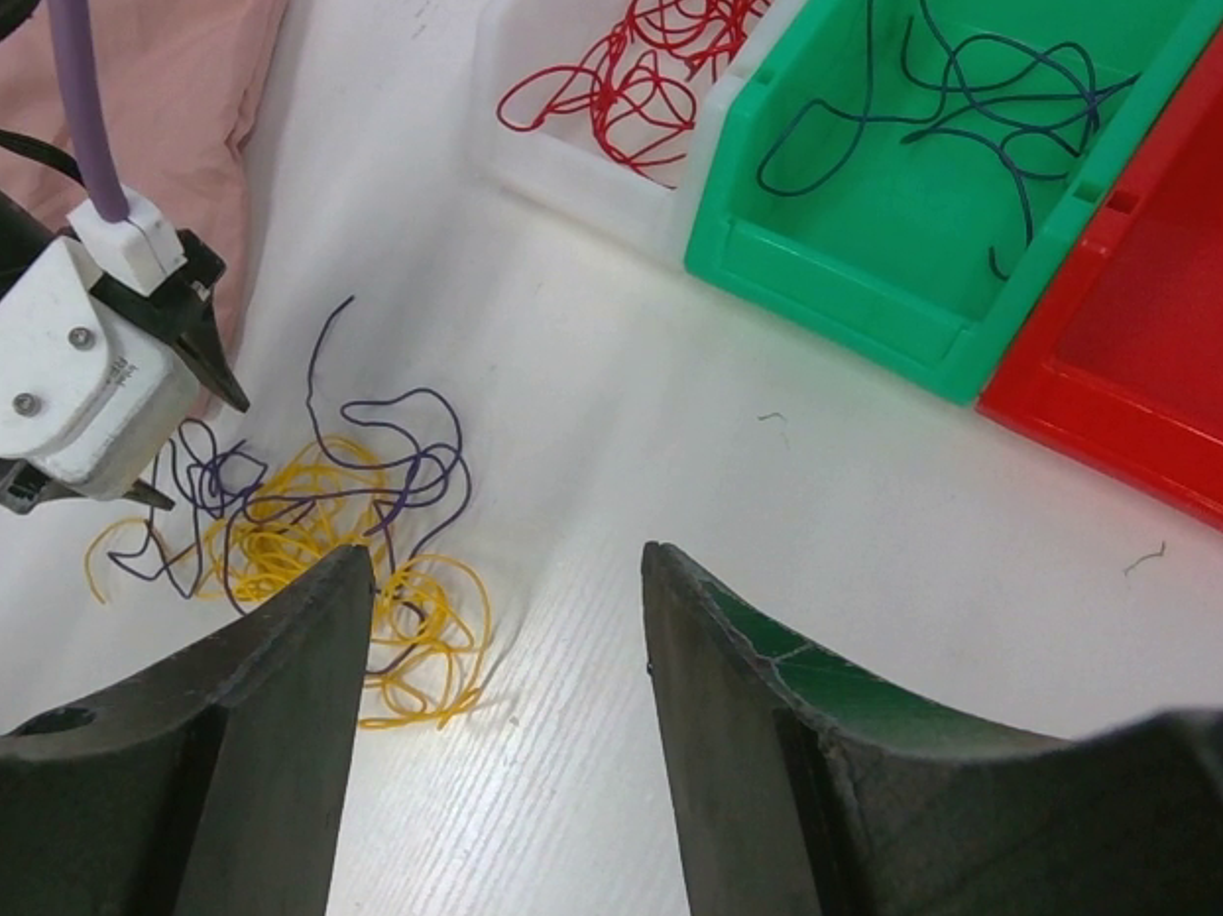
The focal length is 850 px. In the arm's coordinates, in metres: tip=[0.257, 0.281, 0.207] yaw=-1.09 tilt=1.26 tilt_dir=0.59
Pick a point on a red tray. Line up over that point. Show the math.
Red tray: pixel (1172, 376)
Where the gripper would land: (660, 677)
Offset right in the image ~ 0.190 m
Offset up in the image ~ 0.099 m
Image right, in the arm's axes = (cos(yaw), sin(yaw)) = (cos(-1.09), sin(-1.09)) = (0.462, -0.887)
Image up, in the arm's axes = (-sin(yaw), cos(yaw)) = (0.887, 0.462)
Move = offset right * image right + offset up * image up = 0.190 * (0.462, -0.887) + 0.099 * (0.887, 0.462) = (0.176, -0.123) m
Target = tip + move = (0.257, 0.281) + (0.176, -0.123) = (0.433, 0.158) m
Length of the move = sqrt(0.176**2 + (-0.123)**2) = 0.215 m
Lined up before the move (within 0.02 m)? 0.215 >= 0.02, so no
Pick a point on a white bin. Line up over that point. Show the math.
White bin: pixel (529, 160)
Where the gripper would land: (660, 677)
Offset right in the image ~ -0.038 m
Offset up in the image ~ 0.217 m
Image right, in the arm's axes = (cos(yaw), sin(yaw)) = (cos(-1.09), sin(-1.09)) = (0.462, -0.887)
Image up, in the arm's axes = (-sin(yaw), cos(yaw)) = (0.887, 0.462)
Move = offset right * image right + offset up * image up = -0.038 * (0.462, -0.887) + 0.217 * (0.887, 0.462) = (0.175, 0.134) m
Target = tip + move = (0.257, 0.281) + (0.175, 0.134) = (0.432, 0.415) m
Length of the move = sqrt(0.175**2 + 0.134**2) = 0.220 m
Lined up before the move (within 0.02 m)? 0.220 >= 0.02, so no
